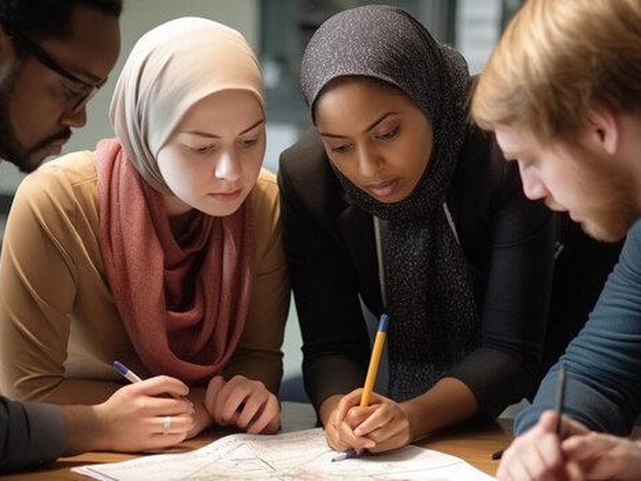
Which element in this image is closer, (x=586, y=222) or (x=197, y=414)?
(x=586, y=222)

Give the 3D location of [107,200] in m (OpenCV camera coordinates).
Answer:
(-0.32, -0.06, 1.71)

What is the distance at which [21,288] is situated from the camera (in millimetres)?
1634

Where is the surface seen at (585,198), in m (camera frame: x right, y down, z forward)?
(0.30, -0.05, 1.28)

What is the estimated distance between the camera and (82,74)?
4.46 ft

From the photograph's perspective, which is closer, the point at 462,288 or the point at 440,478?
the point at 440,478

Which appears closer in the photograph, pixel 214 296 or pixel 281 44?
pixel 214 296

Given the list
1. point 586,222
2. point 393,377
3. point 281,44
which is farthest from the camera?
point 281,44

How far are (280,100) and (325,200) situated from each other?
7.44 ft

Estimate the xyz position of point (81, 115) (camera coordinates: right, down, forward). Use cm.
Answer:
(-30, -16, 142)

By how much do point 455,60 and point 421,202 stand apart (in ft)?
0.79

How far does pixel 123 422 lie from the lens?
1.50m

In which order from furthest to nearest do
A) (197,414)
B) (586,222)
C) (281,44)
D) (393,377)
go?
(281,44) → (393,377) → (197,414) → (586,222)

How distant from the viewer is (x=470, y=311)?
1.87 m

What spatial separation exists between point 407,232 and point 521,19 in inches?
24.0

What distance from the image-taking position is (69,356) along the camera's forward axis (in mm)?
1746

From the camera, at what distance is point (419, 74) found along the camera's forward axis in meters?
1.71

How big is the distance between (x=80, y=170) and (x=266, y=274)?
0.34 meters

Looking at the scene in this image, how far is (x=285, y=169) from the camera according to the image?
1.84m

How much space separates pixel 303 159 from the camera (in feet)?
6.04

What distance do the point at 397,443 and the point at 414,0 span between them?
263 centimetres

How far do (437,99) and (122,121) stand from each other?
487mm

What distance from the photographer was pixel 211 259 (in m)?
1.77
